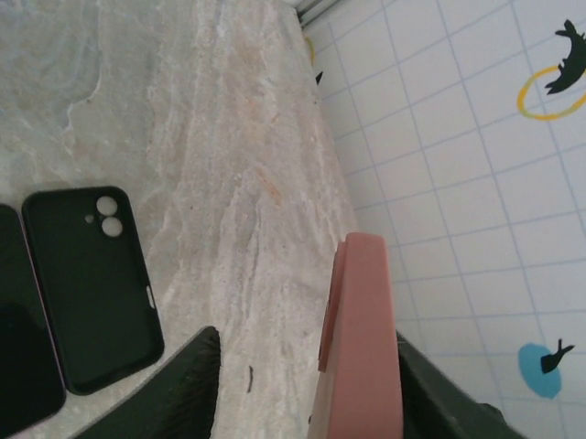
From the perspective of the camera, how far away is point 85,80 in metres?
0.307

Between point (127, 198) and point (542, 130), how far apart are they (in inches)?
20.23

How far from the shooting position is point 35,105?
0.273 metres

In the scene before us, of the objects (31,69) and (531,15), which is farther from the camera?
(531,15)

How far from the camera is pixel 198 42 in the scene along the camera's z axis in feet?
1.358

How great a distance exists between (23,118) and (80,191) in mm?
65

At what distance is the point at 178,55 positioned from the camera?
0.388 meters

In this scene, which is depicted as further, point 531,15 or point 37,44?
point 531,15

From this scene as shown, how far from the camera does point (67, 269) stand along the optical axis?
0.862 ft

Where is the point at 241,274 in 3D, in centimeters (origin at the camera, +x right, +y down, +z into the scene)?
(-5.5, 5.8, 38.6)

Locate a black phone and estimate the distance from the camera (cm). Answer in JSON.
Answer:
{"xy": [23, 347], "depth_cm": 22.8}

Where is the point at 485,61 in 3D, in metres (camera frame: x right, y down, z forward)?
(0.272, -0.224, 0.499)

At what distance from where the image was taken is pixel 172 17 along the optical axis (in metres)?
0.395

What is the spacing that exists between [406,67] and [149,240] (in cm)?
47.5

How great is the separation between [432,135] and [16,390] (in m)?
0.571

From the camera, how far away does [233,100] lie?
43.8 centimetres

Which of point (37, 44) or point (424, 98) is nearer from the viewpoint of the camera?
point (37, 44)

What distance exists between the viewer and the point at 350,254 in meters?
0.099
